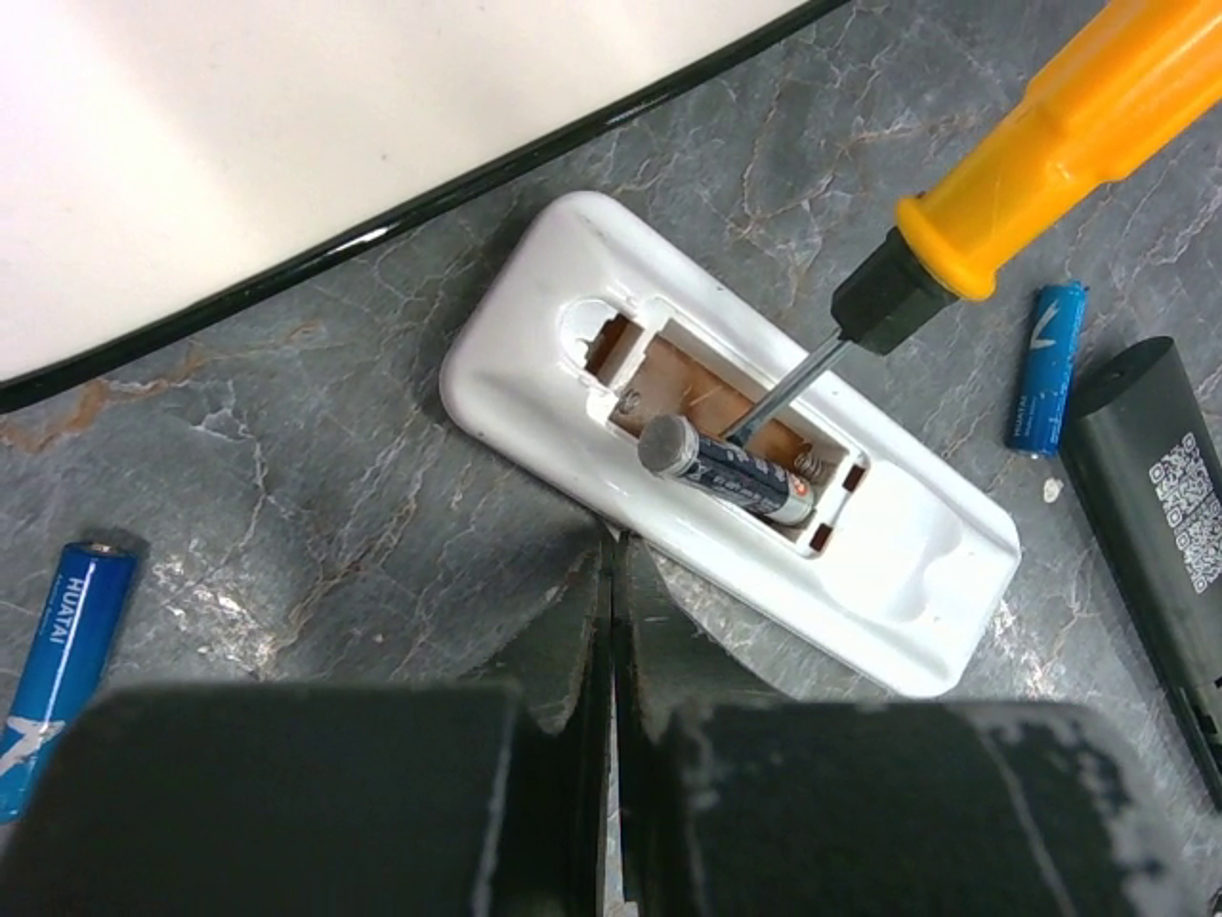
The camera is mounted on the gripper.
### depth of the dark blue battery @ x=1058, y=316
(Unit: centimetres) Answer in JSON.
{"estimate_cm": 18.1}

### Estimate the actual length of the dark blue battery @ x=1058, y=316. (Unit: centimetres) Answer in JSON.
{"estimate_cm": 4.3}

